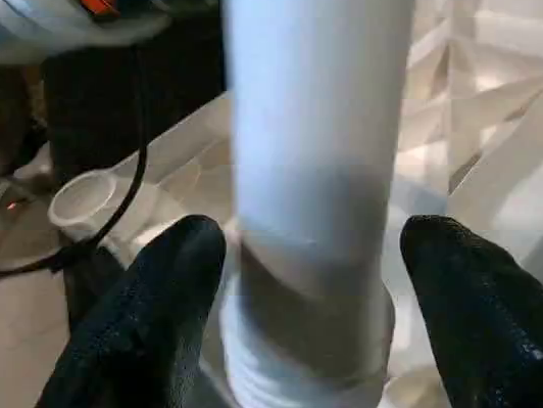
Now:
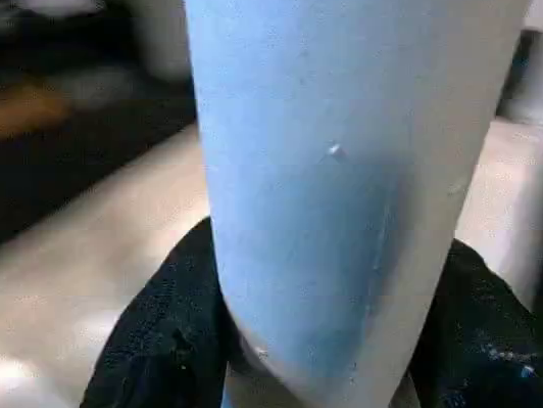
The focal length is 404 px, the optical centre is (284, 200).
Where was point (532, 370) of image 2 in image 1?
on the gripper
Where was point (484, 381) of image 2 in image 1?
on the gripper
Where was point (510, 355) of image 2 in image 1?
on the gripper
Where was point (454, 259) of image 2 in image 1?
on the gripper
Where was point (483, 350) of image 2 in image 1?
on the gripper
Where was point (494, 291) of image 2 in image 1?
on the gripper
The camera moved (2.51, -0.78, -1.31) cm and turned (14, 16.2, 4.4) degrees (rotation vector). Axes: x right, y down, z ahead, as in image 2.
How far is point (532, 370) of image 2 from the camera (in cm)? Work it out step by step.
Same point in image 1: it moves with the camera, so can't triangulate
Depth ≈ 5.8 cm
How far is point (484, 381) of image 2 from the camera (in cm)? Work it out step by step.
Same point in image 1: it moves with the camera, so can't triangulate
Depth ≈ 6.4 cm
